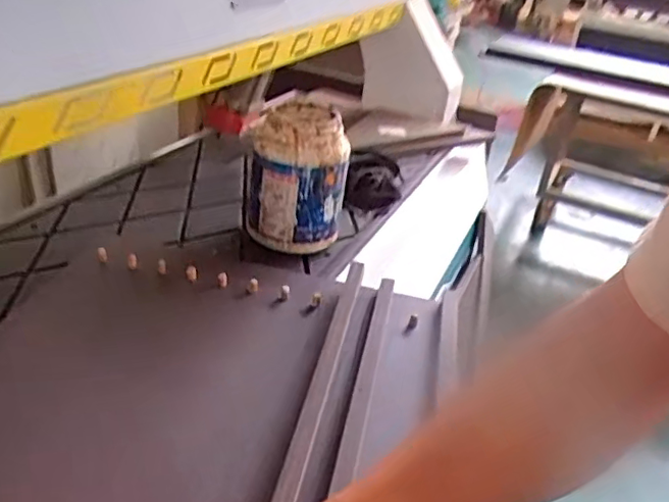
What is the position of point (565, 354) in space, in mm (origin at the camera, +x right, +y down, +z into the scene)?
(146, 65, 386)

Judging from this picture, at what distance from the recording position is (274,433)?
61.9cm

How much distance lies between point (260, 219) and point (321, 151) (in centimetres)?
13.2

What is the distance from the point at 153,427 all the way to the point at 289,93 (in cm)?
113.0

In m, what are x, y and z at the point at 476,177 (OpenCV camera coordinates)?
(0.336, -0.174, 1.439)

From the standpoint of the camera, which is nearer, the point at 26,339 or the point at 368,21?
the point at 26,339

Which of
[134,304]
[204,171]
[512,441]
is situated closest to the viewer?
[512,441]

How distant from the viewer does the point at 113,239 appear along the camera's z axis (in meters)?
0.85

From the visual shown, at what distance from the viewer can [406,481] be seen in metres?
0.38

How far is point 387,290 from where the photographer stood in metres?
0.79

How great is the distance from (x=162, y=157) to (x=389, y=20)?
24.63 inches

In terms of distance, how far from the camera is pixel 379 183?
1100 mm

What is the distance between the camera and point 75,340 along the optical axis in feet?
2.20

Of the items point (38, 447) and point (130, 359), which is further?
point (130, 359)

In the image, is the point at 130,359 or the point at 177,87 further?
the point at 177,87

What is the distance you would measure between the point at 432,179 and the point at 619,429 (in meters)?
0.98

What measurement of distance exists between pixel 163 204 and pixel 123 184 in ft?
0.39

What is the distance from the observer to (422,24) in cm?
160.0

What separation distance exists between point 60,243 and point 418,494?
0.67 metres

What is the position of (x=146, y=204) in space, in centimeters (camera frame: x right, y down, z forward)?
(-29.7, -7.3, 96.4)

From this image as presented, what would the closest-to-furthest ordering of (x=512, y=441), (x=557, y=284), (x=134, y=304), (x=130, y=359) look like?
(x=512, y=441) → (x=130, y=359) → (x=134, y=304) → (x=557, y=284)

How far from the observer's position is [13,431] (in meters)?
0.57

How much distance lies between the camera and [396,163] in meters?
1.19
